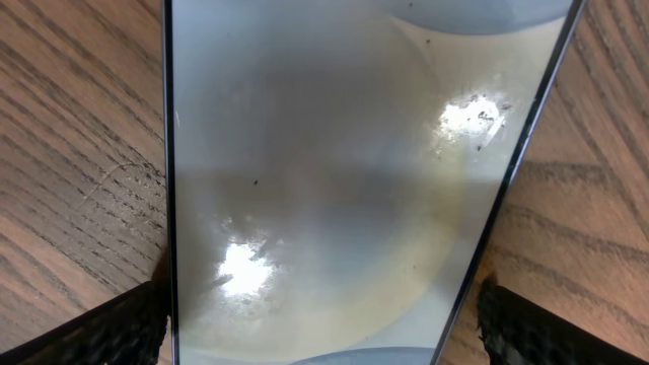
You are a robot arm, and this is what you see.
The extra depth of the surface at (431, 292) over the surface at (453, 32) is 2.4 cm.
Between the surface at (495, 66) and the surface at (42, 289), the lens is nearest to the surface at (495, 66).
Depth comparison of the surface at (527, 71) and the surface at (366, 334): the farther is the surface at (366, 334).
The image puts the surface at (60, 262) at a depth of 9.4 cm.
The segment joining the surface at (453, 32) and the surface at (366, 334) has a length of 8.1 cm.
